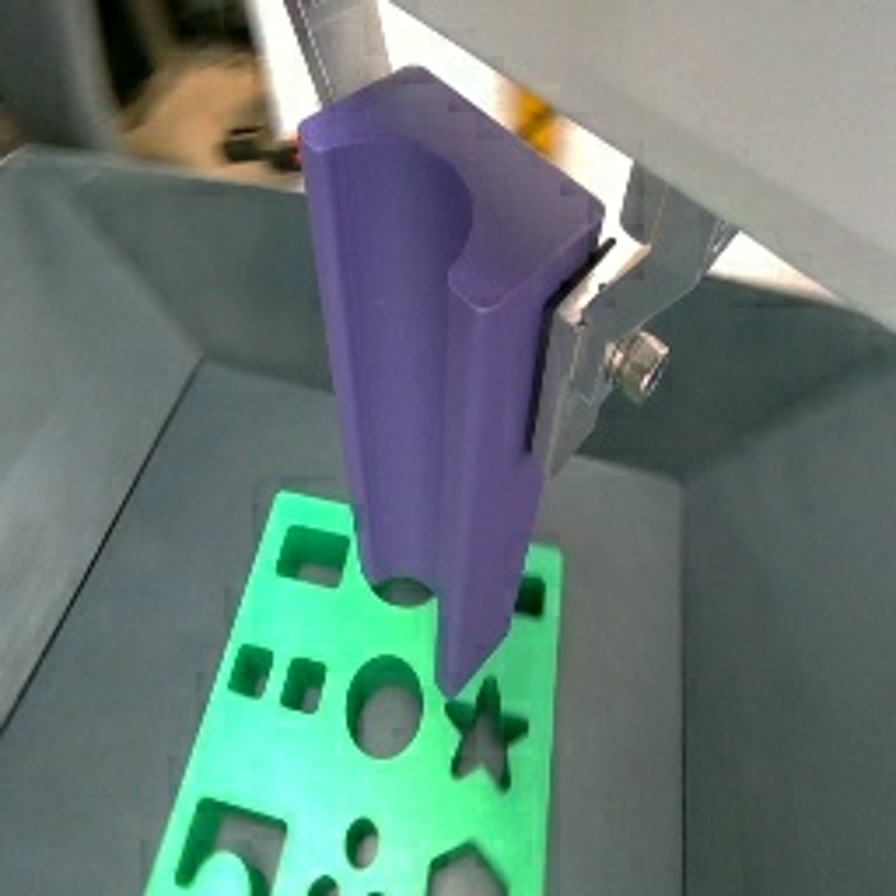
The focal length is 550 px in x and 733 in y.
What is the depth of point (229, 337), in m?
0.560
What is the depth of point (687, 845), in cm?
36.0
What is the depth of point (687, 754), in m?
0.386
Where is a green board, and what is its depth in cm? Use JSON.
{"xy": [327, 757], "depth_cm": 35.2}
